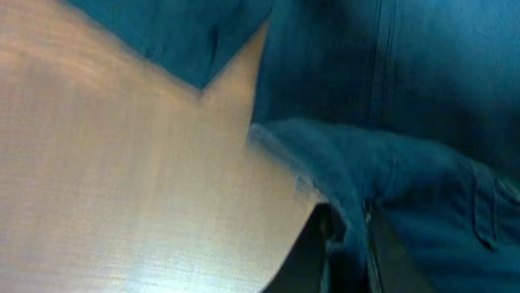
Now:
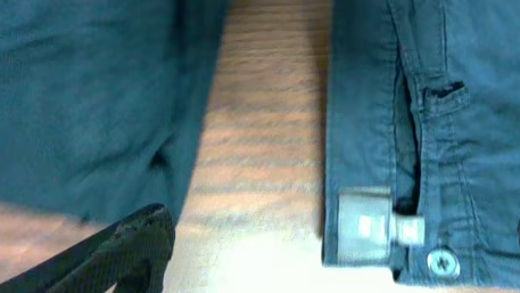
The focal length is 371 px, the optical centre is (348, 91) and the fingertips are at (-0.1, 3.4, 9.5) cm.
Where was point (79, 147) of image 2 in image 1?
[167, 6]
